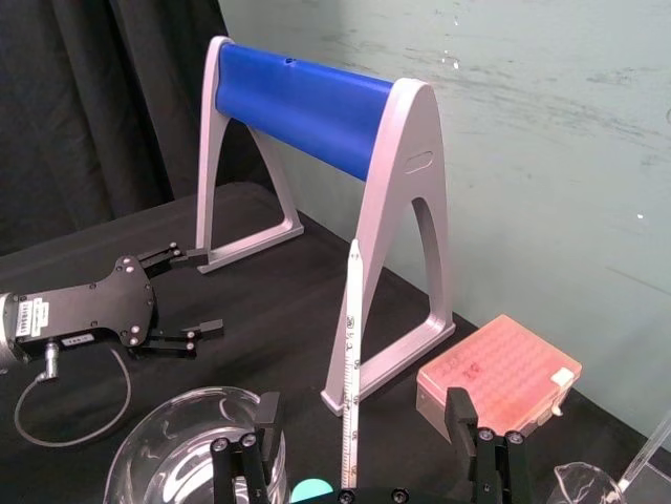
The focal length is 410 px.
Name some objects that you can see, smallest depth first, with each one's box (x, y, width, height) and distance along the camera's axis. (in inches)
1. clear glass bowl: [104, 387, 183, 117]; 10.3 in
2. red plastic box: [416, 315, 166, 124]; 13.3 in

